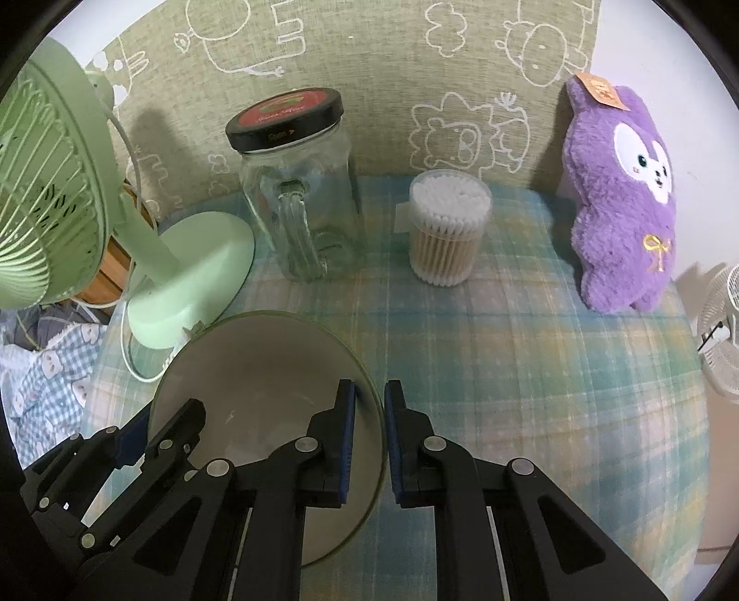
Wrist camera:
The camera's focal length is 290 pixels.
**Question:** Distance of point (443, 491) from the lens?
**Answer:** About 60 millimeters

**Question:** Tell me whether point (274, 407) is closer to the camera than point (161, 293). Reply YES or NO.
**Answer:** YES

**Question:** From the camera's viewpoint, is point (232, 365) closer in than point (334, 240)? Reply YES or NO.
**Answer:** YES

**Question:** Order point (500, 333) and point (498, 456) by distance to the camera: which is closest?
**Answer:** Point (498, 456)

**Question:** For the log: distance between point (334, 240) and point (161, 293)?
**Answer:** About 184 millimeters

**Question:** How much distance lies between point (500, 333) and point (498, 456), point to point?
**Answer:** About 90 millimeters

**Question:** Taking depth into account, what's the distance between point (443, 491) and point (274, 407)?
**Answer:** About 117 millimeters

